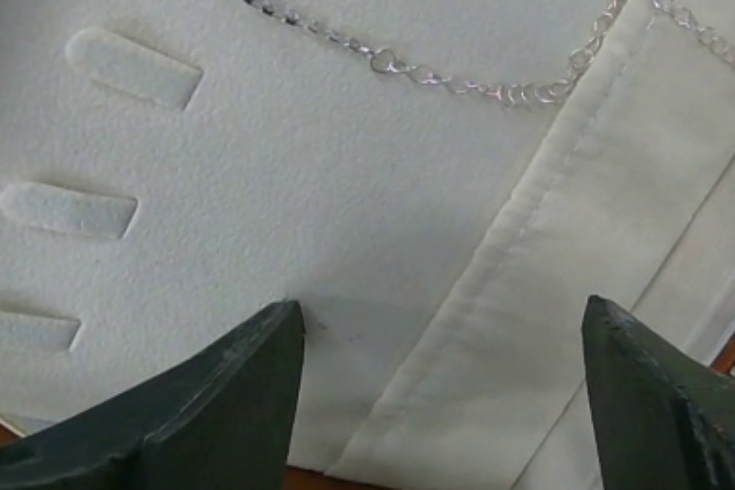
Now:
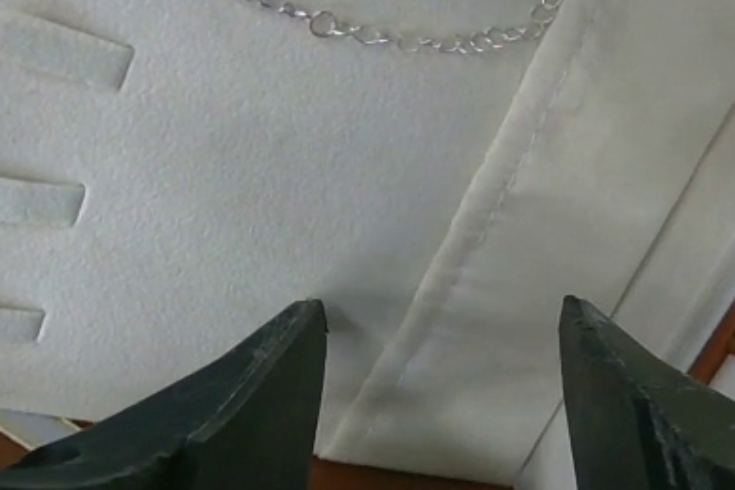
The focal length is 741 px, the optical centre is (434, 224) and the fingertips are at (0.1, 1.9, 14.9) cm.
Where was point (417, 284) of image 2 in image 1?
[435, 311]
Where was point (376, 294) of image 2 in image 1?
[397, 318]
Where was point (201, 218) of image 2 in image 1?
[243, 237]
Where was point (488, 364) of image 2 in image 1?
[492, 388]
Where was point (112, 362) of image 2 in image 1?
[139, 373]
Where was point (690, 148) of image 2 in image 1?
[690, 198]
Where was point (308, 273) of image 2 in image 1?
[337, 294]
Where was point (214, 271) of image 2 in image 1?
[249, 288]
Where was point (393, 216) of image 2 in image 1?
[422, 244]
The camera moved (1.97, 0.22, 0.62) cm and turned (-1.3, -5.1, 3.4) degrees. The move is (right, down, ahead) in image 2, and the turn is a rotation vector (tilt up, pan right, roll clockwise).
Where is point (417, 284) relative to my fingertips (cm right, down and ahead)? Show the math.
In image 1: (435, 311)
Lens distortion: small
With the camera's turn undone = (435, 311) rotated by (1.3, 5.1, -3.4) degrees = (506, 292)
Disparity in x = 506 − 417 = 89 px
Pixels from centre = 506 − 434 = 72 px
Depth = (focal length × move right − pixels from centre × move ahead) ÷ disparity = (741 × 1.97 − 72 × 0.62) ÷ 89 = (1459.77 − 44.64) ÷ 89 = 1415.13 ÷ 89 = 15.9 cm
Right of the camera = (x − centre x) × depth ÷ focal length = (417 − 434) × 15.9 ÷ 741 = -0.4 cm
Down from the camera = (y − centre y) × depth ÷ focal length = (284 − 224) × 15.9 ÷ 741 = 1.3 cm
Offset = (right, down, depth) − fingertips = (-0.4, 1.3, 15.9) − (0.1, 1.9, 14.9) = (-0.5, -0.6, 1.0) cm
Is that point where the fingertips would close? maybe
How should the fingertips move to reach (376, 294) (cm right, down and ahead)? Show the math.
In image 1: (397, 318)
Lens distortion: small
With the camera's turn undone = (397, 318) rotated by (1.3, 5.1, -3.4) degrees = (468, 301)
Disparity in x = 468 − 376 = 92 px
Pixels from centre = 468 − 434 = 34 px
Depth = (focal length × move right − pixels from centre × move ahead) ÷ disparity = (741 × 1.97 − 34 × 0.62) ÷ 92 = (1459.77 − 21.08) ÷ 92 = 1438.69 ÷ 92 = 15.6 cm
Right of the camera = (x − centre x) × depth ÷ focal length = (376 − 434) × 15.6 ÷ 741 = -1.2 cm
Down from the camera = (y − centre y) × depth ÷ focal length = (294 − 224) × 15.6 ÷ 741 = 1.5 cm
Offset = (right, down, depth) − fingertips = (-1.2, 1.5, 15.6) − (0.1, 1.9, 14.9) = (-1.3, -0.4, 0.7) cm
Is that point where the fingertips would close? maybe
